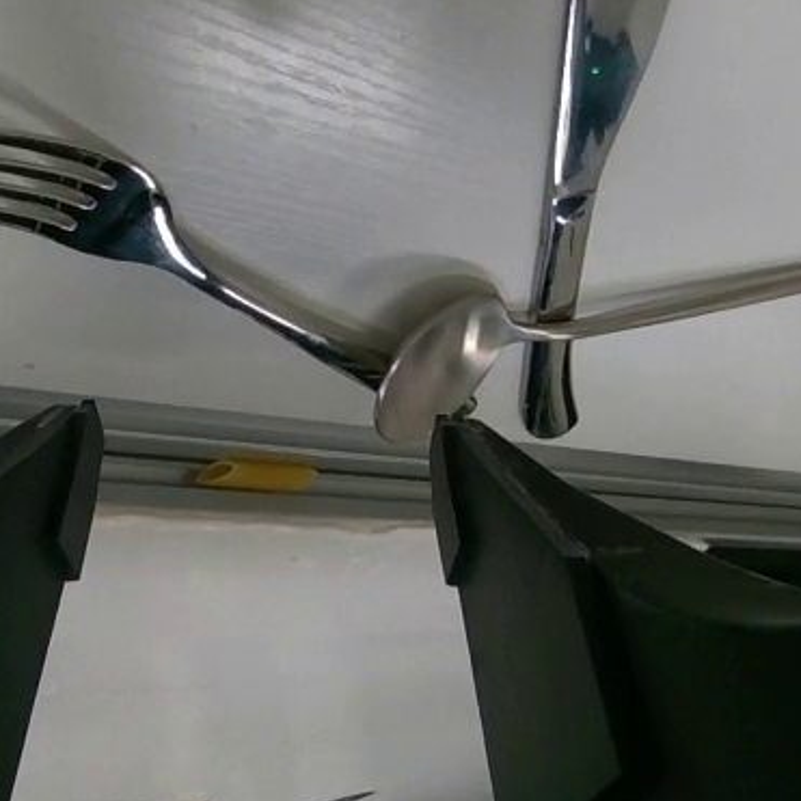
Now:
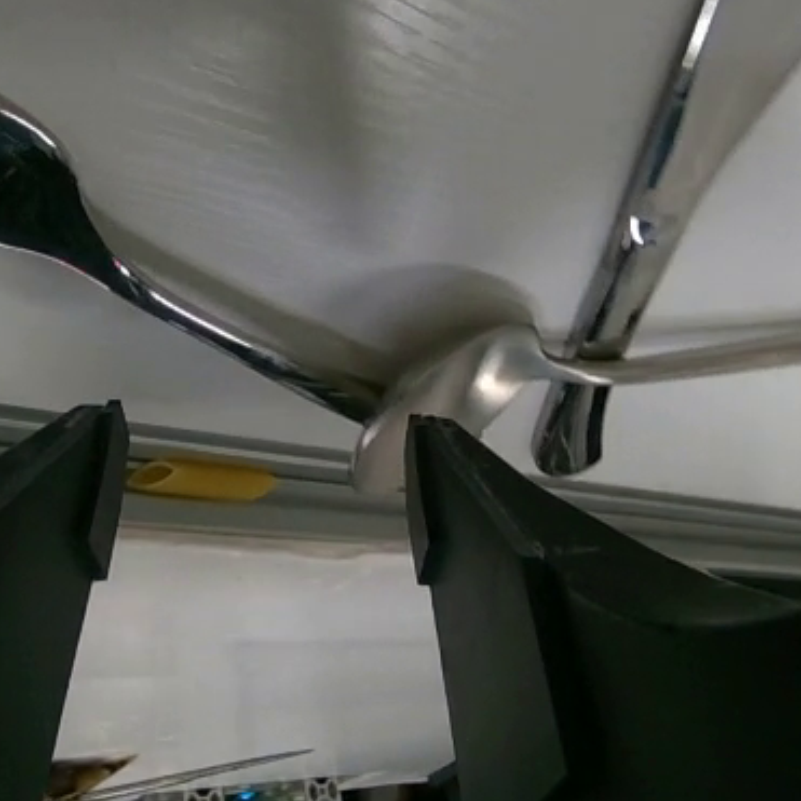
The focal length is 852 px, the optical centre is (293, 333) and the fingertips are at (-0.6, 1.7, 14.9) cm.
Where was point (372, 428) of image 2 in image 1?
[382, 387]
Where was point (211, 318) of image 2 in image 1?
[265, 307]
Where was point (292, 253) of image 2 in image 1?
[316, 253]
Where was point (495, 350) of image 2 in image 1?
[473, 320]
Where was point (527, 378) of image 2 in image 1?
[503, 343]
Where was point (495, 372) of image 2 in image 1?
[476, 338]
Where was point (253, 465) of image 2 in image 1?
[298, 460]
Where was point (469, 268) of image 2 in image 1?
[443, 255]
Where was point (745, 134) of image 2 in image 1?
[621, 123]
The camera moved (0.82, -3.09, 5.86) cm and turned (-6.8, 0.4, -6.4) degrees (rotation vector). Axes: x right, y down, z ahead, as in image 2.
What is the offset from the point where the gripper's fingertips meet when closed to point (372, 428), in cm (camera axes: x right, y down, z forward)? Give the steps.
Match in image 1: (382, 387)
Lens distortion: small
Corrected for the turn = (382, 387) rotated by (6.8, -0.4, 6.4) degrees = (375, 295)
Disparity in y = 295 - 428 = -133 px
Pixels from centre = 295 - 333 = -38 px
Depth = (focal length * move down - pixels from centre * move ahead) / disparity = (852 * (-3.09) - (-38) * 5.86) / (-133) = (-2632.68 - (-222.68)) / (-133) = -2410 / (-133) = 18.1 cm
Right of the camera = (x - centre x) * depth / focal length = (372 - 293) * 18.1 / 852 = 1.7 cm
Down from the camera = (y - centre y) * depth / focal length = (428 - 333) * 18.1 / 852 = 2.0 cm
Offset = (right, down, depth) - fingertips = (1.7, 2.0, 18.1) - (-0.6, 1.7, 14.9) = (2.3, 0.3, 3.2) cm
Would closing now pinch that exact spot? no
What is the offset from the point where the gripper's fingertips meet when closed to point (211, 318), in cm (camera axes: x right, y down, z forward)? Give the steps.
Match in image 1: (265, 307)
Lens distortion: small
Corrected for the turn = (265, 307) rotated by (6.8, -0.4, 6.4) degrees = (268, 202)
Disparity in y = 202 - 318 = -116 px
Pixels from centre = 202 - 333 = -131 px
Depth = (focal length * move down - pixels from centre * move ahead) / disparity = (852 * (-3.09) - (-131) * 5.86) / (-116) = (-2632.68 - (-767.66)) / (-116) = -1865.02 / (-116) = 16.1 cm
Right of the camera = (x - centre x) * depth / focal length = (211 - 293) * 16.1 / 852 = -1.5 cm
Down from the camera = (y - centre y) * depth / focal length = (318 - 333) * 16.1 / 852 = -0.3 cm
Offset = (right, down, depth) - fingertips = (-1.5, -0.3, 16.1) - (-0.6, 1.7, 14.9) = (-0.9, -2.0, 1.2) cm
Would closing now pinch that exact spot? no
